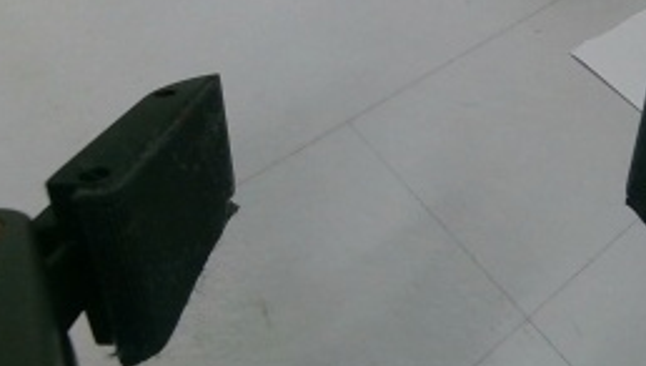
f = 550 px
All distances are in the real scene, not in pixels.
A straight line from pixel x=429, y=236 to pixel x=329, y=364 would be 5.0 cm long.
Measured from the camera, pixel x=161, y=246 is 8.3 cm away.
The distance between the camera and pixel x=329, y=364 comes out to 15.6 cm.
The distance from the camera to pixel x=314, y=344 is 16.0 cm.
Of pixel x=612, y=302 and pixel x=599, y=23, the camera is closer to pixel x=612, y=302.
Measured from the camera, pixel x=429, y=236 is 17.5 cm away.
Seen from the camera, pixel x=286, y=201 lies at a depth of 18.5 cm.
